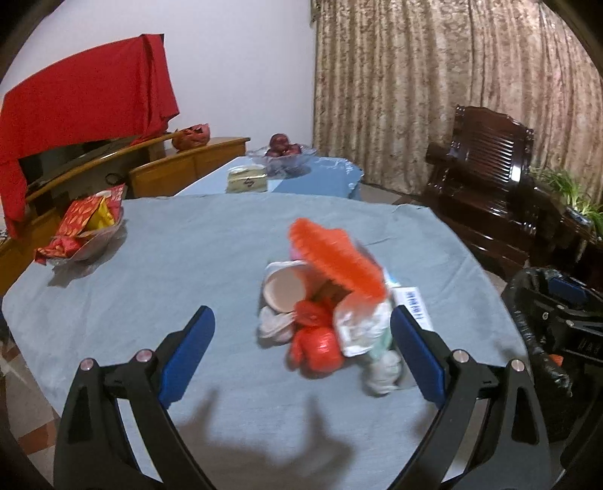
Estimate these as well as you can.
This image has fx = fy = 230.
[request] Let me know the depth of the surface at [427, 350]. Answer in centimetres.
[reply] 7.3
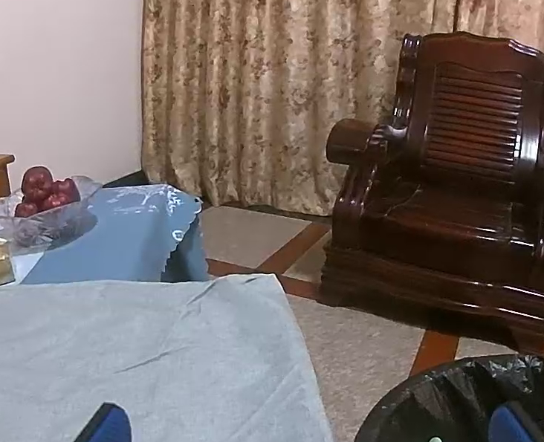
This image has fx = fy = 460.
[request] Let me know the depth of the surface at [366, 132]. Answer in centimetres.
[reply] 140.2
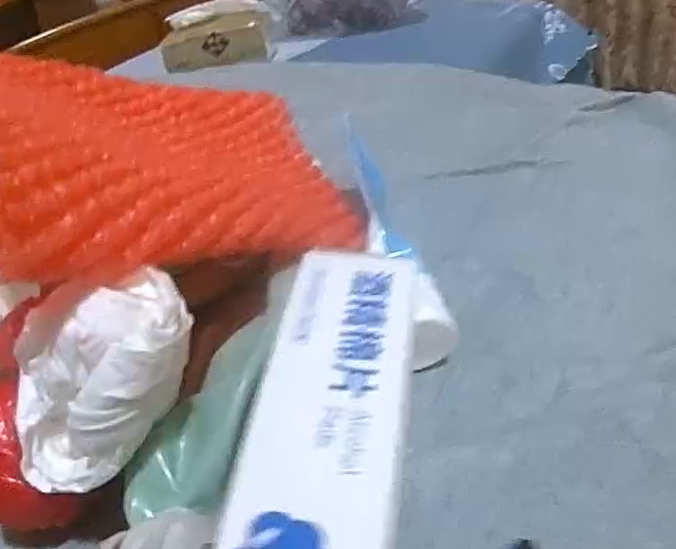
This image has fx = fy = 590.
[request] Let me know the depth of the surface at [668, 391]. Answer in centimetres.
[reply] 17.2
